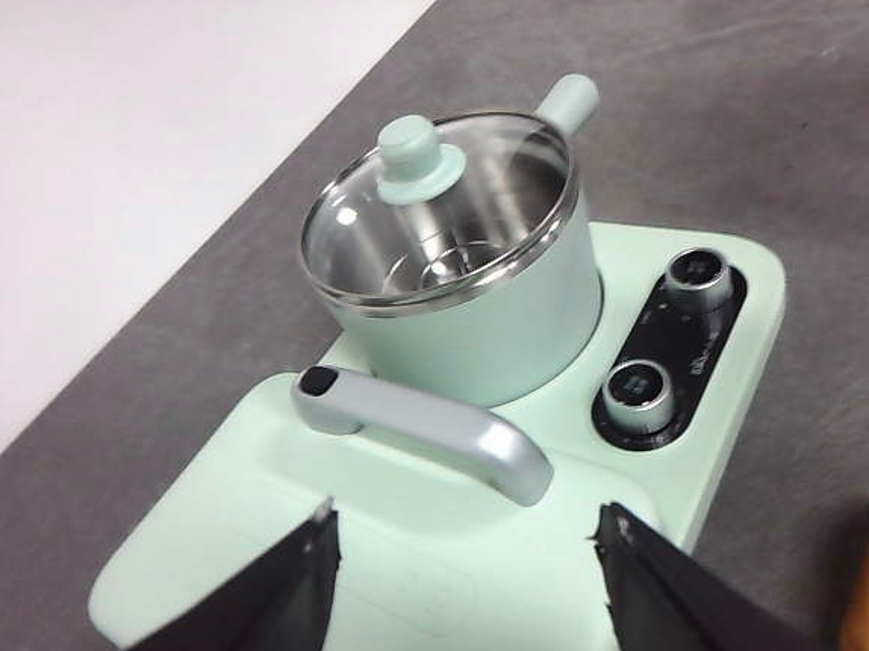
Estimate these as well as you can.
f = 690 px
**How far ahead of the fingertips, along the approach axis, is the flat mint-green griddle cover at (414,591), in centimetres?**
Roughly 13.4 cm.

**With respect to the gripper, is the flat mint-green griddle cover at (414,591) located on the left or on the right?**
Left.

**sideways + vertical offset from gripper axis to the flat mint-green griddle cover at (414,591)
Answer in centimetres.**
Left by 2.4 cm, then down by 12.2 cm.

